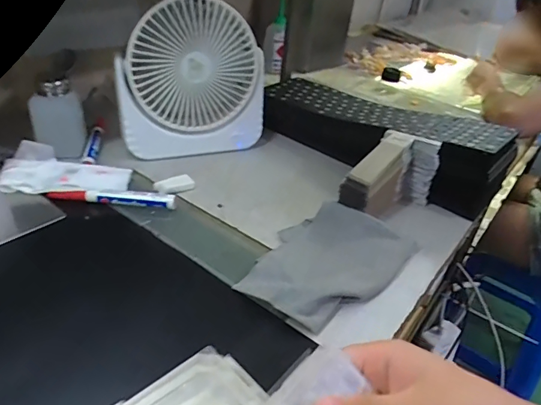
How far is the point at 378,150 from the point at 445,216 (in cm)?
12.6

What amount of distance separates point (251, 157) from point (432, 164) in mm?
245

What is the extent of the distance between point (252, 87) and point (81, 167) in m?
0.245

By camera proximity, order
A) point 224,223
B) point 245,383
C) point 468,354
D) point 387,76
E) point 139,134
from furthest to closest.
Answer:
point 468,354 → point 387,76 → point 139,134 → point 224,223 → point 245,383

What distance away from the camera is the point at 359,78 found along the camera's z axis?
1.091 meters

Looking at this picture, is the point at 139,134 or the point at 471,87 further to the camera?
the point at 471,87

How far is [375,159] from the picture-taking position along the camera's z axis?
1.727ft

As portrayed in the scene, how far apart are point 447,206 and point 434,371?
0.335 meters

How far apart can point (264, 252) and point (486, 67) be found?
106.2 centimetres

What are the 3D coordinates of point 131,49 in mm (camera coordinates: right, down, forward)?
(-165, -181, 504)

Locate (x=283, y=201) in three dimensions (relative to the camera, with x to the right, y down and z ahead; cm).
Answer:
(1.6, -0.1, 52.1)

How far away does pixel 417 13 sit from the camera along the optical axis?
1500 mm

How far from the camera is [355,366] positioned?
0.274m

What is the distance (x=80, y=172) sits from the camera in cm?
52.0

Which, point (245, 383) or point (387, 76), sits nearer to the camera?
point (245, 383)

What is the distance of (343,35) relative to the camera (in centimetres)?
132.0

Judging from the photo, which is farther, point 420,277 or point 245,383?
point 420,277

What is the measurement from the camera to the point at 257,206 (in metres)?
0.520

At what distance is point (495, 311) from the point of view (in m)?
1.717

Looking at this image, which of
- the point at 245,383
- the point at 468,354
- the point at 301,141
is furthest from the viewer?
the point at 468,354

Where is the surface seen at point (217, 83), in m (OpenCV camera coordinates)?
(-0.071, -0.158, 0.567)

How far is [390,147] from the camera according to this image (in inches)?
20.14

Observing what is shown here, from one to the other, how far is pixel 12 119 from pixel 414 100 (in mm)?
825
